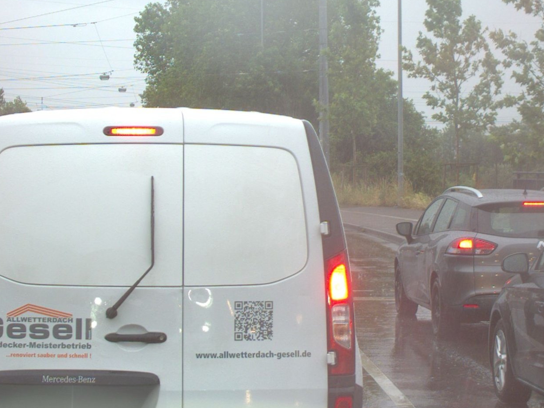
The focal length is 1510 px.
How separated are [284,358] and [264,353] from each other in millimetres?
82

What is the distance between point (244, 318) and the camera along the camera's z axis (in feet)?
19.0

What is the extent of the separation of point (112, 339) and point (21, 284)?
0.40 metres

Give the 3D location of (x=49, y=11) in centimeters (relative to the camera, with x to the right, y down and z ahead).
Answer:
(-85, -73, 577)

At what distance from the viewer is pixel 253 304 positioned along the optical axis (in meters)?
5.81

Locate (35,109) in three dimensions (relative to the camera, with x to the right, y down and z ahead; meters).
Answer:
(-0.91, -0.36, 5.75)

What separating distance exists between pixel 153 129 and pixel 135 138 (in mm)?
81

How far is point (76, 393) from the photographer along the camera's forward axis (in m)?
5.74

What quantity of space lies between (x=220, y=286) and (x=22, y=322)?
0.77m

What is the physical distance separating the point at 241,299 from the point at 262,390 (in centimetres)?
35

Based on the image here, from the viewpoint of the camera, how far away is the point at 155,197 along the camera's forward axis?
19.0ft

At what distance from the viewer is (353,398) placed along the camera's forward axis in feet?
19.1

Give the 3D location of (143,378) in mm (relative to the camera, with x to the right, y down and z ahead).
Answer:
(-491, 660, 5751)

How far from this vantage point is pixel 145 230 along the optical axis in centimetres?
577

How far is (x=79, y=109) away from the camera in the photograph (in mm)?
5787

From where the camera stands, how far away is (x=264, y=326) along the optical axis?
19.0 feet

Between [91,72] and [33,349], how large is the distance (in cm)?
108

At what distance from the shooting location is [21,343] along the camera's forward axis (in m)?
5.74
